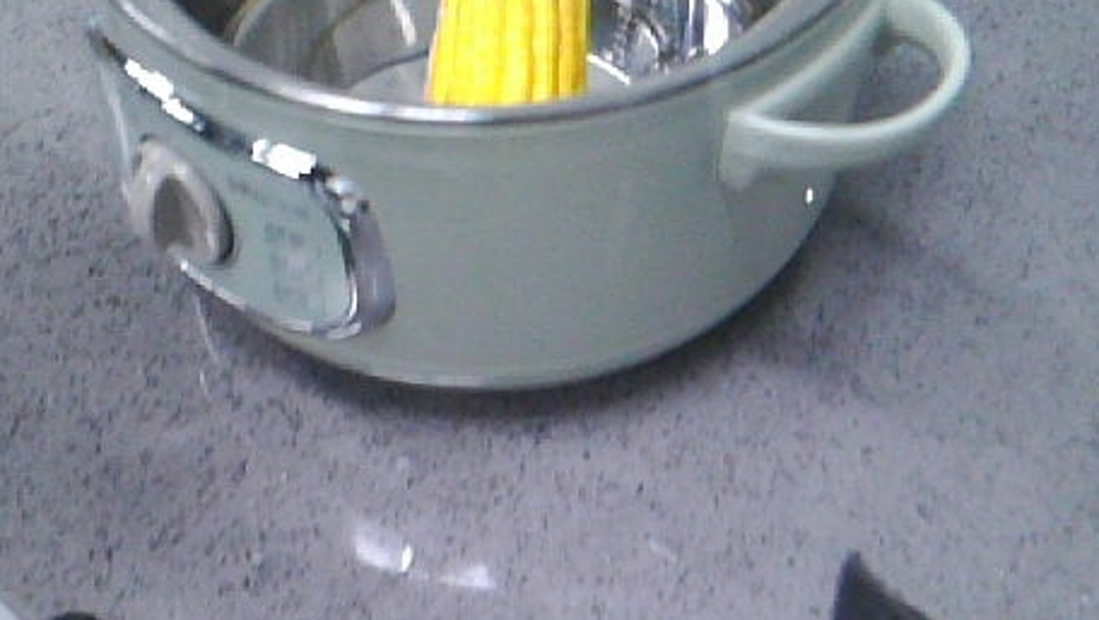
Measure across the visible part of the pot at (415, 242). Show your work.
Real span ≈ 22.4 cm
Edges: (109, 101), (953, 101)
Apparent span = 953 − 109 = 844 px
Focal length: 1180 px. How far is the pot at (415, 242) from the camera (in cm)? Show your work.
Distance from the camera = focal length × real span / apparent span = 1180 × 22.4 / 844 = 31.3 cm
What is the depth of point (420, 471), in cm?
38.0
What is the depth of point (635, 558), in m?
0.359
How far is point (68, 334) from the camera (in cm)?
41.8
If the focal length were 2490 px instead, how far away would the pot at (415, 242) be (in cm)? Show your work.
Distance from the camera = focal length × real span / apparent span = 2490 × 22.4 / 844 = 66.1 cm
